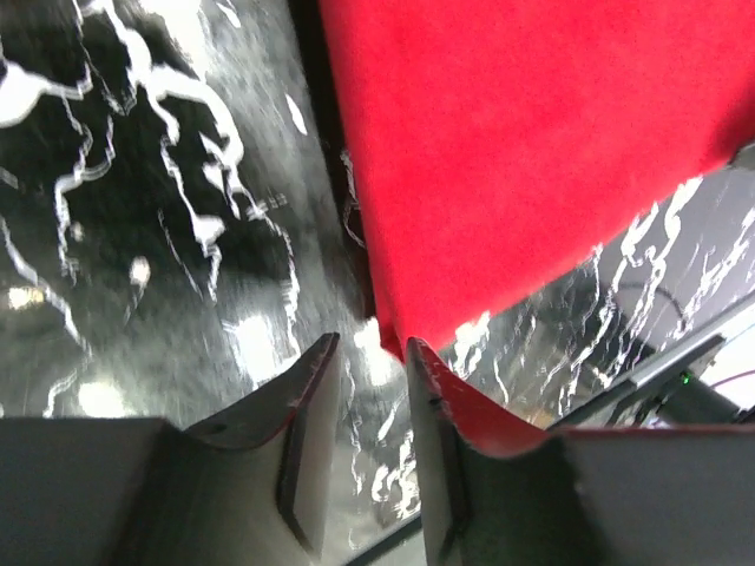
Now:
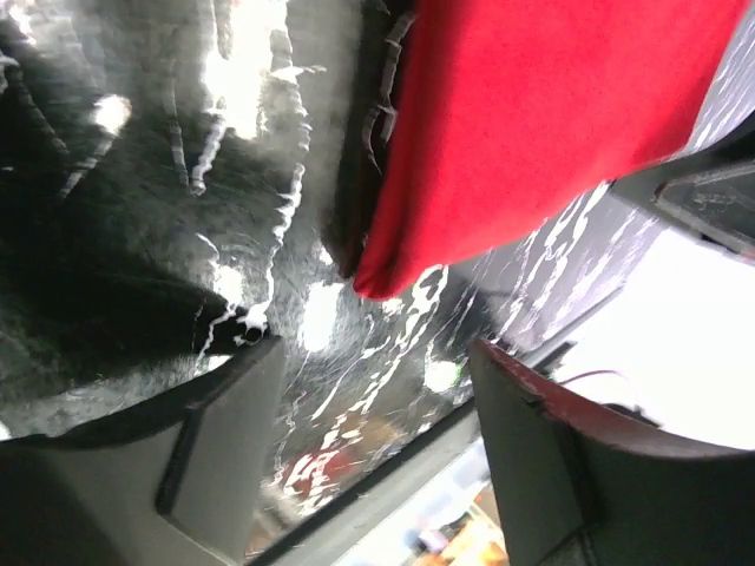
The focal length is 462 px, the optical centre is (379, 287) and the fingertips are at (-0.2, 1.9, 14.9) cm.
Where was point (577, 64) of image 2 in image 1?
[536, 129]
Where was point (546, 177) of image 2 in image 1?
[555, 224]
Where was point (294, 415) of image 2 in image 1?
[357, 439]
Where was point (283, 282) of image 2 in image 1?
[306, 340]
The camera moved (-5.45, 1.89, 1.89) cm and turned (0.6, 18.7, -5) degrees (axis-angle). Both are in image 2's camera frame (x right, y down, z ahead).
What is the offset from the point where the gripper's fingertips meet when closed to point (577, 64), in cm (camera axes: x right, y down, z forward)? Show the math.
In image 1: (536, 129)
Lens distortion: small
With the camera's turn undone = (536, 129) rotated by (-0.6, -18.7, 5) degrees = (391, 150)
Disparity in x = 391 − 577 = -186 px
Pixels from centre = 391 − 379 = 12 px
Depth = (focal length × move right − pixels from centre × move ahead) / disparity = (462 × (-5.45) − 12 × 1.89) / (-186) = (-2517.9 − 22.68) / (-186) = -2540.58 / (-186) = 13.7 cm
Right of the camera ≈ 6.0 cm
Down from the camera ≈ -6.7 cm
From the fingertips = (right, down, depth) − fingertips = (6.0, -6.7, 13.7) − (-0.2, 1.9, 14.9) = (6.2, -8.6, -1.2) cm
Is that point where the fingertips would close? no
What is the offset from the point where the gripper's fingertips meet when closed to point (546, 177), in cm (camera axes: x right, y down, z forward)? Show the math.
In image 1: (555, 224)
Lens distortion: small
With the camera's turn undone = (555, 224) rotated by (-0.6, -18.7, 5) degrees = (401, 241)
Disparity in x = 401 − 546 = -145 px
Pixels from centre = 401 − 379 = 22 px
Depth = (focal length × move right − pixels from centre × move ahead) / disparity = (462 × (-5.45) − 22 × 1.89) / (-145) = (-2517.9 − 41.58) / (-145) = -2559.48 / (-145) = 17.7 cm
Right of the camera = (x − centre x) × depth / focal length = (546 − 379) × 17.7 / 462 = 6.4 cm
Down from the camera = (y − centre y) × depth / focal length = (177 − 287) × 17.7 / 462 = -4.2 cm
From the fingertips = (right, down, depth) − fingertips = (6.4, -4.2, 17.7) − (-0.2, 1.9, 14.9) = (6.6, -6.1, 2.8) cm
Is that point where the fingertips would close? no
